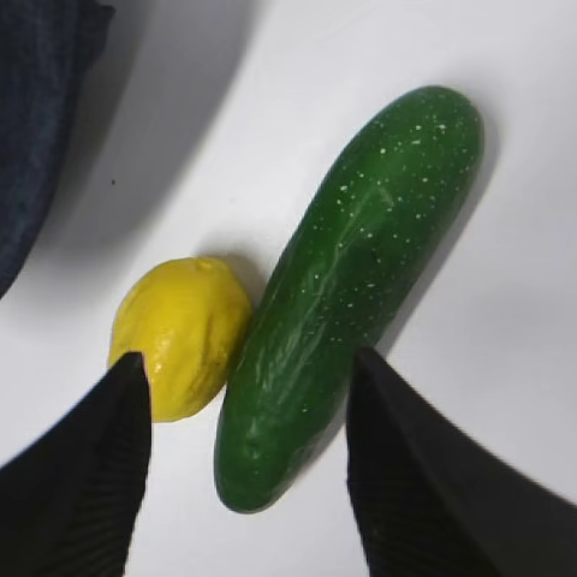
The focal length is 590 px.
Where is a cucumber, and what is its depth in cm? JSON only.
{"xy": [348, 289], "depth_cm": 19.8}
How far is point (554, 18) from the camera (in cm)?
20.0
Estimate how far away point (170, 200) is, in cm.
26.2
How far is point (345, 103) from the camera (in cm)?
22.9
